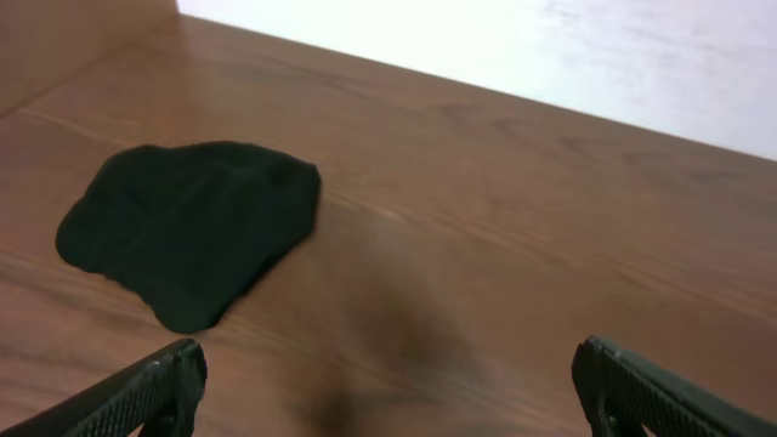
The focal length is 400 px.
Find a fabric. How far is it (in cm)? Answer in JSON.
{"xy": [190, 214], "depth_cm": 35.8}
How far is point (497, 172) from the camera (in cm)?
53.1
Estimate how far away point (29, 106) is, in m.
0.505
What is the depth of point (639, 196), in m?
0.540
